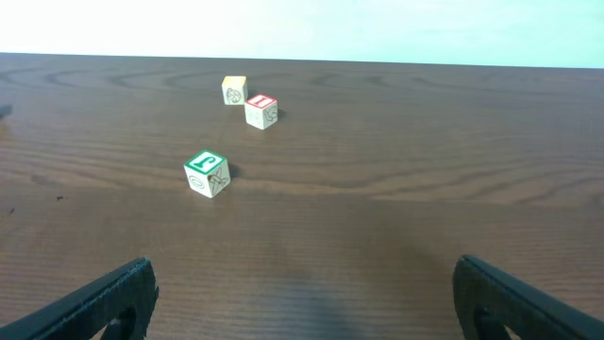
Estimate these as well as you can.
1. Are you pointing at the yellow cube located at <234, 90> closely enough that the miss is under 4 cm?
nope
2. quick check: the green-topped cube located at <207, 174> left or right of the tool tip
Left!
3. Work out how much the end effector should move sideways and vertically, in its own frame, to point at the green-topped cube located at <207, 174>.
8.5 cm to the left / 4.9 cm down.
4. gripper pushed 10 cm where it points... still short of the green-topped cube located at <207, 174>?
yep
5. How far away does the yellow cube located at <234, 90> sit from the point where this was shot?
Around 41.7 cm.
